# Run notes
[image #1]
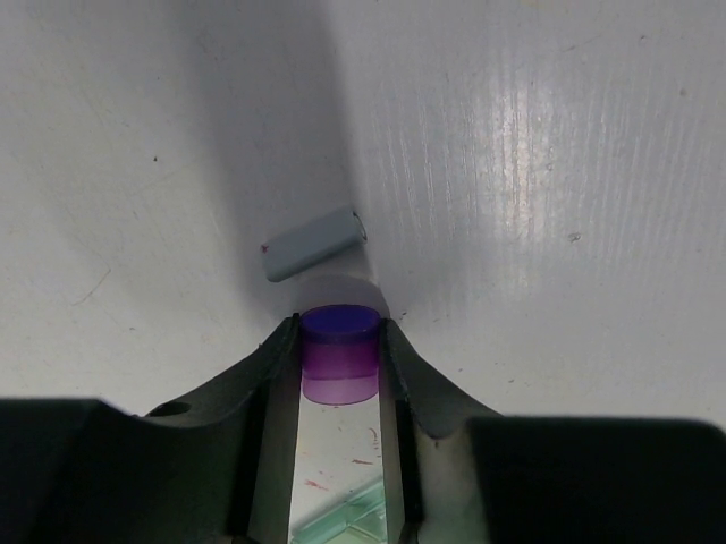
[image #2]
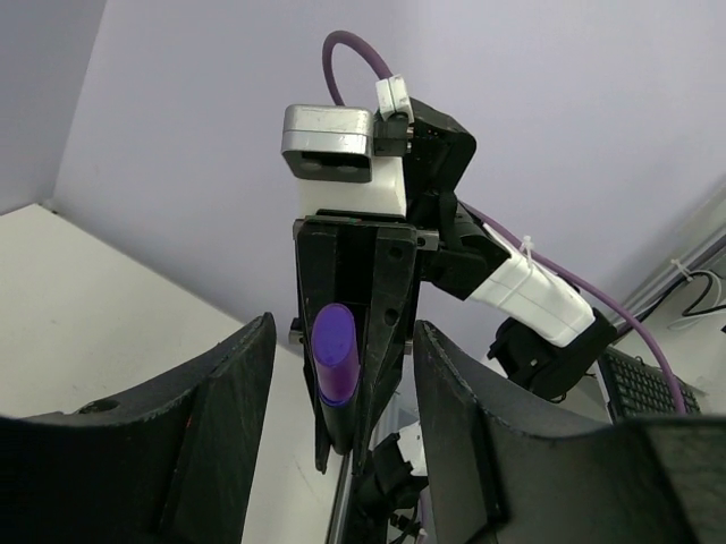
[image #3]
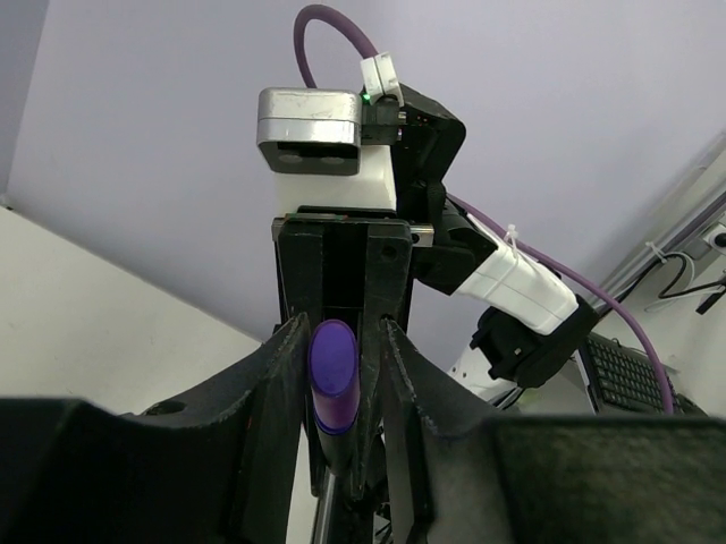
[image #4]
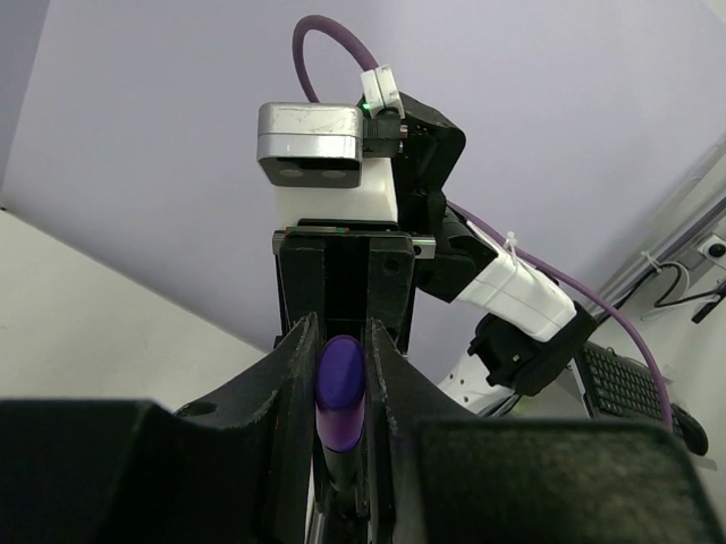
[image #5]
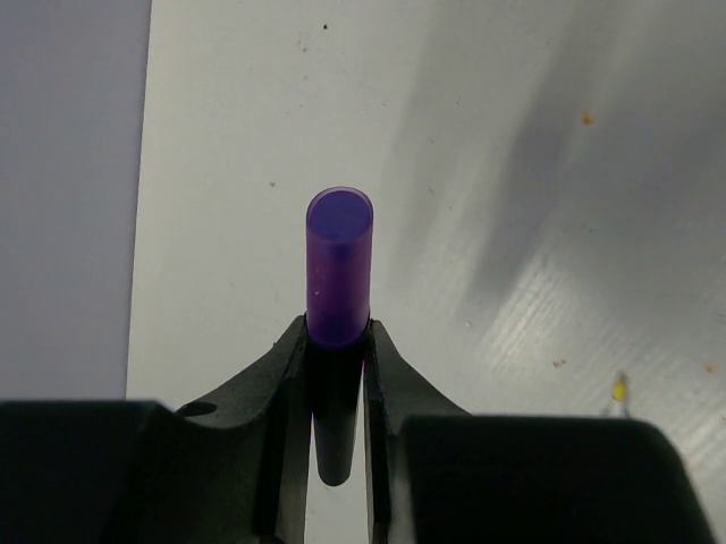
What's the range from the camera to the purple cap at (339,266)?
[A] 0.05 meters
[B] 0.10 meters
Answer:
B
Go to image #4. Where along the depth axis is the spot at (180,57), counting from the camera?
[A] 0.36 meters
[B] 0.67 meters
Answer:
B
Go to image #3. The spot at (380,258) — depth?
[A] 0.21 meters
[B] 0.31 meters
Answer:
A
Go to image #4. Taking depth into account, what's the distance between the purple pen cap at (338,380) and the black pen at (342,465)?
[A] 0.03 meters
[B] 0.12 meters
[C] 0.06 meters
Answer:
C
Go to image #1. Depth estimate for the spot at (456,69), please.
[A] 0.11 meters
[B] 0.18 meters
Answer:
A
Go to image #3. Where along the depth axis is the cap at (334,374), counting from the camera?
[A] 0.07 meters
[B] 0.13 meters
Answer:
B
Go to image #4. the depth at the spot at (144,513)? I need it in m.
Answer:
0.03 meters
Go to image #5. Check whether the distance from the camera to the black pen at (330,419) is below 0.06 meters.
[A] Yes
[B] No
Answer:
B
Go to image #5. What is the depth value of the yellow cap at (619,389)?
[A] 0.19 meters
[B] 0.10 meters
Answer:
A
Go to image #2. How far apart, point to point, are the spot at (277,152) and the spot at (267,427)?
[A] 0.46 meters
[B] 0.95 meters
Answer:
A
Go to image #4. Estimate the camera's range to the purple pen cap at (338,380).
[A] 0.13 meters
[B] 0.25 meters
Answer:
A
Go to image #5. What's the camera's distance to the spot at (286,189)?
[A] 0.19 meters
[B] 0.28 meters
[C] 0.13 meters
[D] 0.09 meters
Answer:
B
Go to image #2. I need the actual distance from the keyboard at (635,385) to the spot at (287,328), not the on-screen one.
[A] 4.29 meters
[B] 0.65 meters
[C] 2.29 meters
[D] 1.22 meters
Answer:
B
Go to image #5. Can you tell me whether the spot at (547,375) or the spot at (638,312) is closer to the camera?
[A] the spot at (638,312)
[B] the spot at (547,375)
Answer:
A
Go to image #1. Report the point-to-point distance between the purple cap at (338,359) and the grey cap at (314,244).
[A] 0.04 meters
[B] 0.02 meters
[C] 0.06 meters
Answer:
A
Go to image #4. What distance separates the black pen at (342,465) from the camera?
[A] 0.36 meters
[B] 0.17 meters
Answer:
B
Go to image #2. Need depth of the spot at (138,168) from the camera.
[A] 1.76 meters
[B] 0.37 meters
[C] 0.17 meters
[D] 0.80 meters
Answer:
D
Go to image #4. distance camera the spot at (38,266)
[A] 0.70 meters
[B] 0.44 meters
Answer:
A
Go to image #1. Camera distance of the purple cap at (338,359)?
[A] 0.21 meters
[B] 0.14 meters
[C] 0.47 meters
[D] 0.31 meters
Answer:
B
